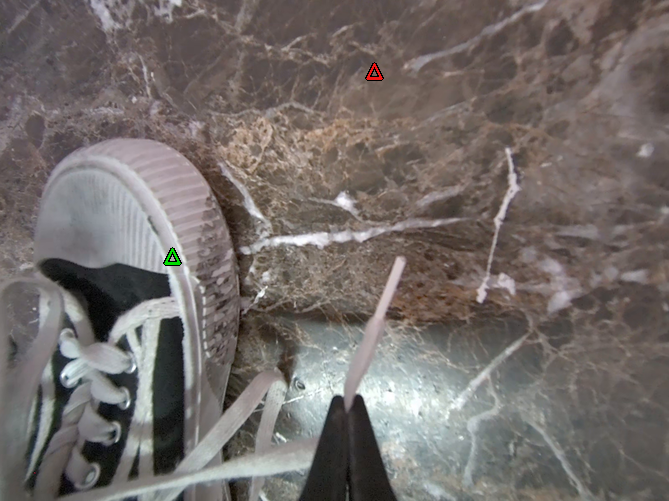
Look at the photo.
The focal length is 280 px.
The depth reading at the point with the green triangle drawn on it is 11 cm.
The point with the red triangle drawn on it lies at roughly 11 cm from the camera.
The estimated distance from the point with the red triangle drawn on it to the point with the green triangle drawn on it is 10 cm.
